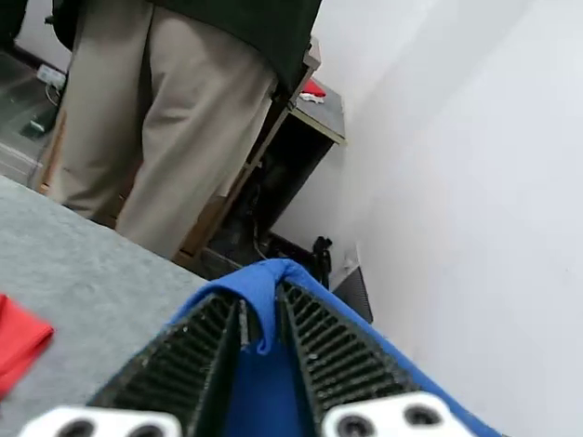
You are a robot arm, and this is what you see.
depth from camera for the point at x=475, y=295 The point at x=475, y=295 sits about 97.5 cm away.
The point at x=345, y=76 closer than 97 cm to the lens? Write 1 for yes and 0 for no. 0
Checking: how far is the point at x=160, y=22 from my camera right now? Somewhere near 68.5 cm.
